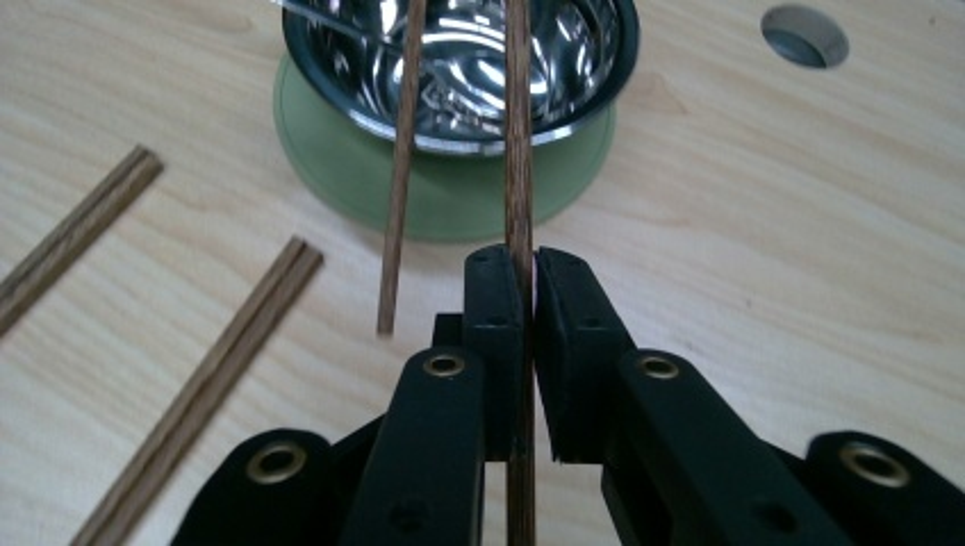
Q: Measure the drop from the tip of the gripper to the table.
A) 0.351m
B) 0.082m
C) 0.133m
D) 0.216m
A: B
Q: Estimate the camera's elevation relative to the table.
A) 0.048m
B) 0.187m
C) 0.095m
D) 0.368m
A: B
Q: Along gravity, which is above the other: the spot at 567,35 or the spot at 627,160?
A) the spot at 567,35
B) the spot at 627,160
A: A
